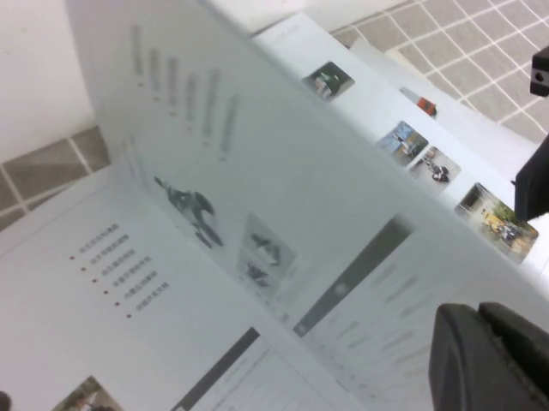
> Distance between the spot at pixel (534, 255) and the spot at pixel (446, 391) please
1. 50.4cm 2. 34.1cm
2
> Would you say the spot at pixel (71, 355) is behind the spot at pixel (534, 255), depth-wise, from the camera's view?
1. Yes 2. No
2
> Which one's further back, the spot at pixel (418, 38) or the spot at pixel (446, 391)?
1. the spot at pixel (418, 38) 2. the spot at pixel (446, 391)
1
